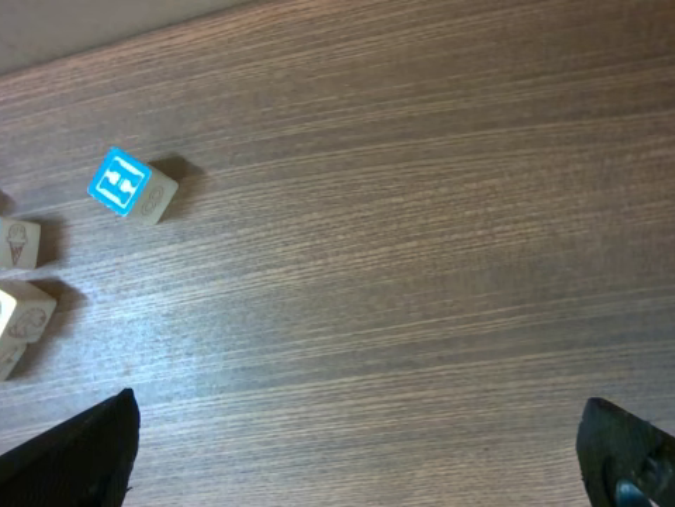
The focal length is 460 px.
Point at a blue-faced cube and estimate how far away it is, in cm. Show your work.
Pixel: (132, 189)
Endpoints: (118, 213), (146, 164)
Apparent size = √((146 - 118)² + (213 - 164)²) = 56 px
Real size ≈ 3.1 cm
Distance from the camera = focal length × real size / apparent size = 460 × 3.1 / 56 = 25.5 cm
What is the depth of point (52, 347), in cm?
28.1
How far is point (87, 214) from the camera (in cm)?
28.7
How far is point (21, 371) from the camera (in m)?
0.28
